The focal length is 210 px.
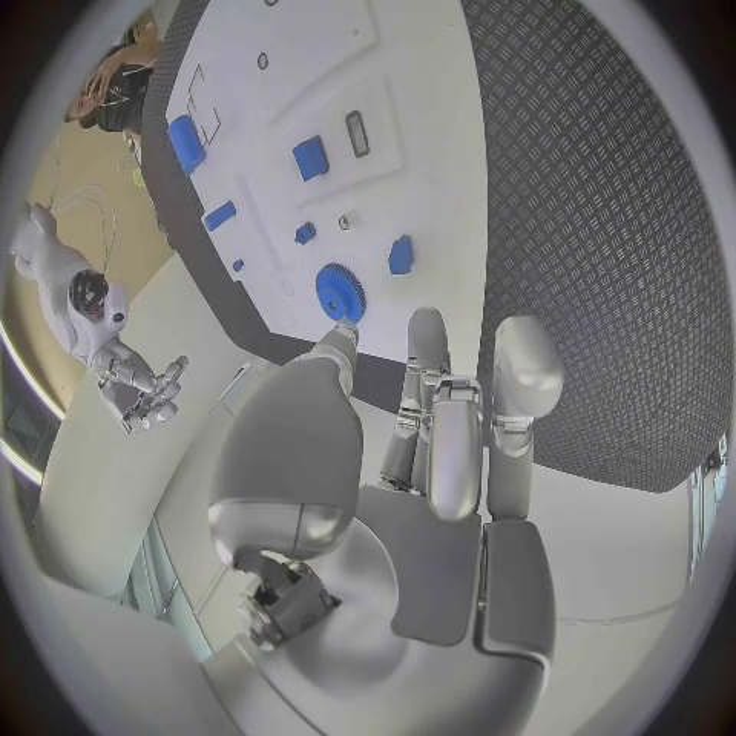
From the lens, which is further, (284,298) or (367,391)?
(367,391)

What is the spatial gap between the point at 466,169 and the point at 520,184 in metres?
0.034

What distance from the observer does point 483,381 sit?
0.201 metres

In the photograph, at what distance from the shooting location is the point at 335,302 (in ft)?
0.661

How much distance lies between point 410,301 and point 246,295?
327mm

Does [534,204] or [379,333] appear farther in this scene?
[379,333]

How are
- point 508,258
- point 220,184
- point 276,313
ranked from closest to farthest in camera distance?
point 508,258 < point 220,184 < point 276,313

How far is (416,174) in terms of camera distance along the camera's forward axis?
11.2cm

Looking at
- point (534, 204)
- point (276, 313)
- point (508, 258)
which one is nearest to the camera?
point (534, 204)

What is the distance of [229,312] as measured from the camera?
454 millimetres

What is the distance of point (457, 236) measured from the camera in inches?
5.01

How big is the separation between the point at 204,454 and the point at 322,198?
184.3cm

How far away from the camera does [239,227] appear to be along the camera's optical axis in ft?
0.679

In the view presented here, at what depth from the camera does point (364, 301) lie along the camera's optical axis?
8.03 inches

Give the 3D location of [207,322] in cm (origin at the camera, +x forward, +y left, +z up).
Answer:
(91.6, 89.6, 20.3)

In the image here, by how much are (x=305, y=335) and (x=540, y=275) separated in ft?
0.988

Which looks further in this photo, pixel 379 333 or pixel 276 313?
pixel 276 313

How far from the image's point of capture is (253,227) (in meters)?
0.198

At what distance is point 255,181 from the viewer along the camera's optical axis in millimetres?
165

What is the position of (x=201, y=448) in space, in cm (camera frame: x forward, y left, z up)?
(132.8, 140.4, -52.4)

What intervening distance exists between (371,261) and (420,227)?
0.053 m

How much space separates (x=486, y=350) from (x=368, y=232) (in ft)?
0.446

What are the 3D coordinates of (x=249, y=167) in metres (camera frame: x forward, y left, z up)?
(0.156, 0.128, 0.169)
